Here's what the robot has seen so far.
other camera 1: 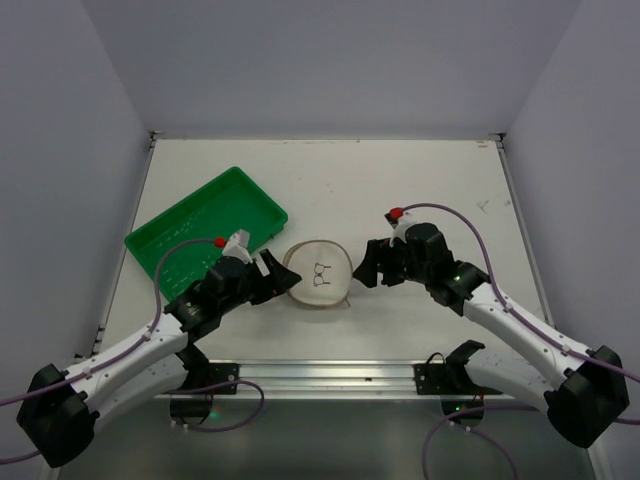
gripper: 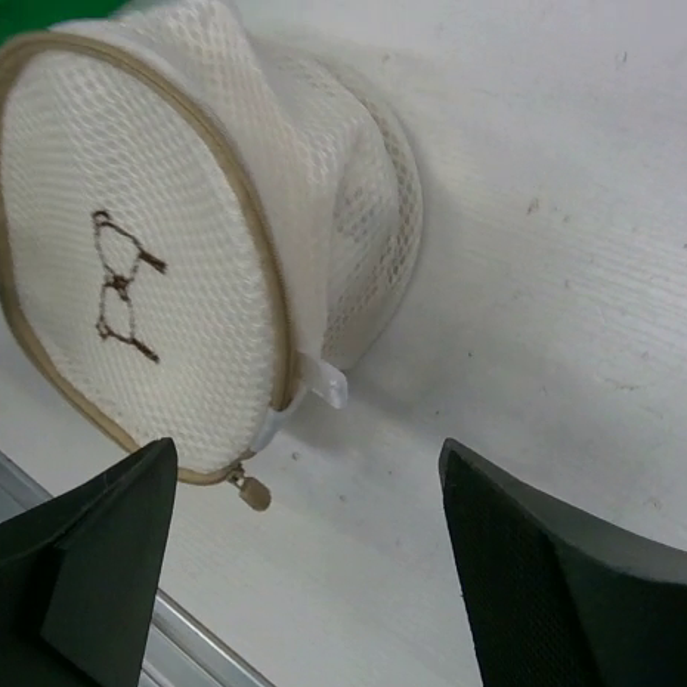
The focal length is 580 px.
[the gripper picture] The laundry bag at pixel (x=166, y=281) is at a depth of 0.194 metres.
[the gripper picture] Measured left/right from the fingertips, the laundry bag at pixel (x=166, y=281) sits 0.046 metres to the left.
